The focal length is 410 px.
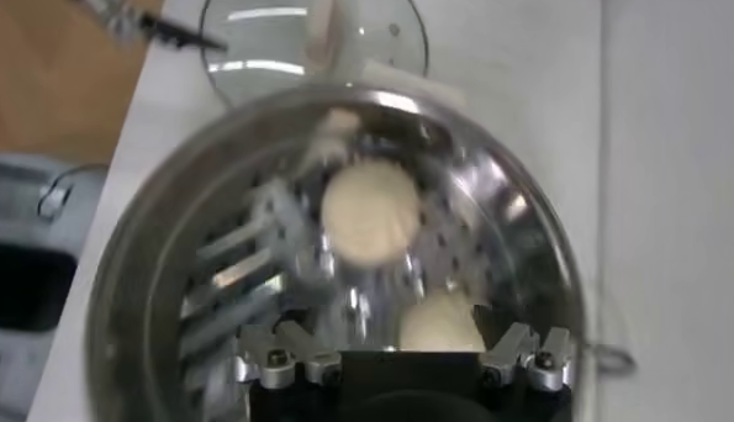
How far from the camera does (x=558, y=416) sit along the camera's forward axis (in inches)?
5.26

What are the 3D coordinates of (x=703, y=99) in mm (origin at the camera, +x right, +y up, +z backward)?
(362, 120, -423)

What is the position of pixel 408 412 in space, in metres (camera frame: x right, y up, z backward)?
(0.014, -0.067, -0.131)

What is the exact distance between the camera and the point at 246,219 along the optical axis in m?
0.307

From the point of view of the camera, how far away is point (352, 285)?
30.4 cm

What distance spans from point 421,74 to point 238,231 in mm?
332

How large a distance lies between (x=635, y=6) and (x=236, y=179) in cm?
60.3

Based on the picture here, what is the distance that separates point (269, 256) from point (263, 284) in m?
0.021

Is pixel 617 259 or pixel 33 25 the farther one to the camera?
pixel 33 25

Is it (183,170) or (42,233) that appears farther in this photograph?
(42,233)

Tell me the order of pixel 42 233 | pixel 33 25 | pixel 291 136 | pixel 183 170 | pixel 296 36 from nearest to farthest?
pixel 183 170
pixel 291 136
pixel 296 36
pixel 42 233
pixel 33 25

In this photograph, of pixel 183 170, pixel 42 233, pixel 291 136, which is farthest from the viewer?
pixel 42 233

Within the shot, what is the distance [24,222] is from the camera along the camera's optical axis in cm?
88.3

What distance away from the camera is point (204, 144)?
0.812ft

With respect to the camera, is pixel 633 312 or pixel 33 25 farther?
pixel 33 25

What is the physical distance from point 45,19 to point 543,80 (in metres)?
1.307

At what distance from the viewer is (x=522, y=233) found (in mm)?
285

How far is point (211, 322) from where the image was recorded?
288 mm

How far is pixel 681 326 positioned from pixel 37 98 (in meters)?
1.423

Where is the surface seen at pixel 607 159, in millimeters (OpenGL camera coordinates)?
(330, 70, -543)

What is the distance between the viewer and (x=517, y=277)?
294 mm

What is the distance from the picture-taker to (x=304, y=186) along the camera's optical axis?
316 millimetres

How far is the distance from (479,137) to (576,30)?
0.450 meters
